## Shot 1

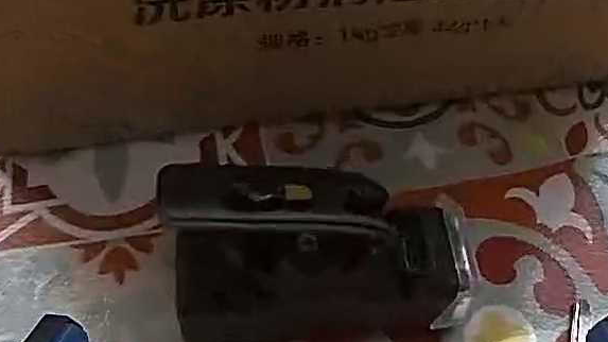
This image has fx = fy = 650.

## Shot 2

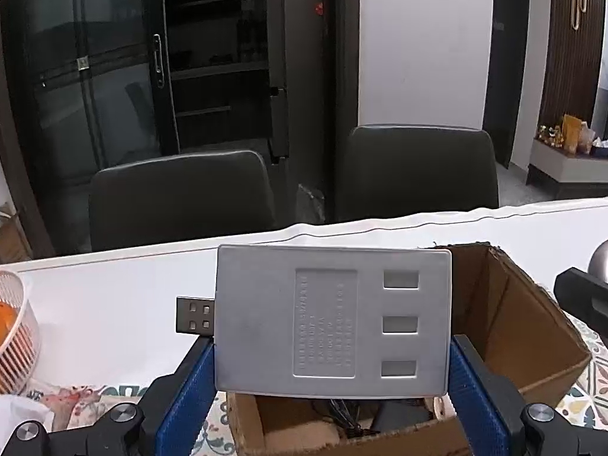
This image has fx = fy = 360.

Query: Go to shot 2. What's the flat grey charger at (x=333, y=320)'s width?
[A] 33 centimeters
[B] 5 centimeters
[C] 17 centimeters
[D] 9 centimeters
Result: B
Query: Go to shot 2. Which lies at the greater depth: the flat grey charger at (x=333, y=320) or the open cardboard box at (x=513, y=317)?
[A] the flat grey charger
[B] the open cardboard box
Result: B
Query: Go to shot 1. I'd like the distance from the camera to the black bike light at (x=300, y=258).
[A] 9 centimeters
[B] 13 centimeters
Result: B
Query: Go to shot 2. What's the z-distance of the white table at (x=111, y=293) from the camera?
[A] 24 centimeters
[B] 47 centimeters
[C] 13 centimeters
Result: B
